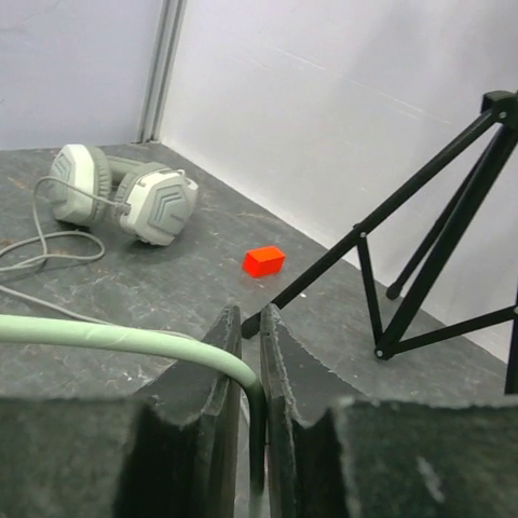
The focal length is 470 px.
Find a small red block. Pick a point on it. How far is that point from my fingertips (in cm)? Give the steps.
Where the fingertips would meet: pixel (250, 313), depth: about 15.0 cm
Small red block: pixel (262, 263), depth: about 58.7 cm
Forward = object depth - fingertip depth = 58.7 - 15.0 = 43.7 cm
Right of the fingertips: about 1.1 cm
Down from the fingertips: about -1.3 cm
Distance = sqrt(forward^2 + right^2 + down^2) = sqrt(43.7^2 + 1.1^2 + (-1.3)^2) = 43.7 cm
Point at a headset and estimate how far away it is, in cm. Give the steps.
Location: (151, 204)
Opposite edges: (50, 176), (192, 212)
Size in pixels = sqrt((192 - 50)^2 + (212 - 176)^2) = 146 px
Physical size: about 16.5 cm
Distance = focal length * physical size / size in pixels = 470 * 16.5 / 146 = 53.1 cm
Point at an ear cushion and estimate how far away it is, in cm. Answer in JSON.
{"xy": [100, 161], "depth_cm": 51.6}
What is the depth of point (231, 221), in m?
0.706
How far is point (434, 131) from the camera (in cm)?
62.6
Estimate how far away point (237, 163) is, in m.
0.838
